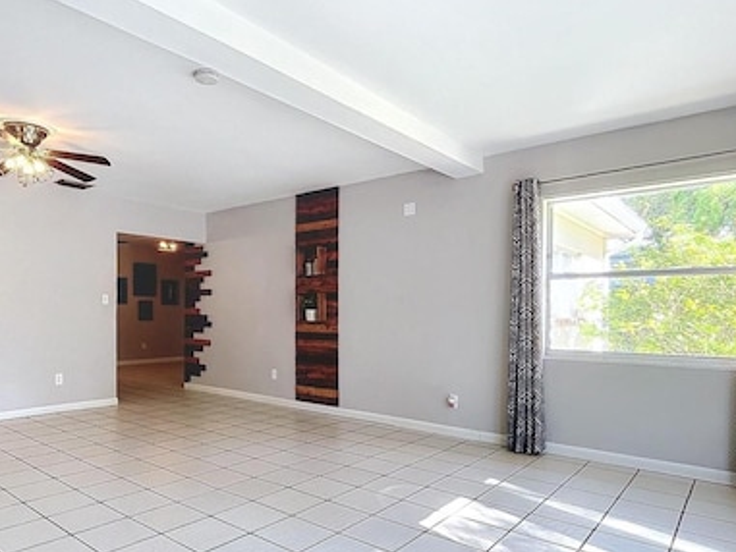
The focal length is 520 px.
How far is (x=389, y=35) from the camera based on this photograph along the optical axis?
9.41 ft

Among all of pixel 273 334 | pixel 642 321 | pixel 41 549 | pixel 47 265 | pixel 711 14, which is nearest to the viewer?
pixel 41 549

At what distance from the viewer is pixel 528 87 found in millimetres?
3622

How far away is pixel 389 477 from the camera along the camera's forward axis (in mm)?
3742

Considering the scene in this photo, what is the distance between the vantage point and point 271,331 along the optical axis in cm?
659

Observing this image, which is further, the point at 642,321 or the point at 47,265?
the point at 47,265

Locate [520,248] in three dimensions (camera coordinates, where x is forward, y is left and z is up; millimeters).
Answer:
(4718, -1255, 222)

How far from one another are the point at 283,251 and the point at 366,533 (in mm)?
4321

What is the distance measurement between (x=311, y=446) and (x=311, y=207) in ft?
9.75

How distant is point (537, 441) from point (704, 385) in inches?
48.8

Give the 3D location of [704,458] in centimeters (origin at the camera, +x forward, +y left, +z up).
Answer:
(407, -237, -134)

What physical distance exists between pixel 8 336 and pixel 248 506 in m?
3.90

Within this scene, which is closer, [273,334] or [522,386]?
[522,386]

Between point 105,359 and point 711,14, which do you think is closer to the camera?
point 711,14

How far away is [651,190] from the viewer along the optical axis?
4484 mm

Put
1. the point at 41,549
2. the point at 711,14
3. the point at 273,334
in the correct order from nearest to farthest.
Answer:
the point at 41,549 → the point at 711,14 → the point at 273,334

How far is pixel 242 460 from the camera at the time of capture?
13.1ft

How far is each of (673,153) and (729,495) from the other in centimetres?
244

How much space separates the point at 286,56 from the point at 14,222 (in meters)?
4.25

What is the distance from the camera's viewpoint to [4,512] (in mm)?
2694

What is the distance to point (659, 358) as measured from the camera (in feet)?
14.1

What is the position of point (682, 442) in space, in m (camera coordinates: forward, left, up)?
(4.14, -2.27, -1.26)

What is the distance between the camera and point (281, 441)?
4.66m
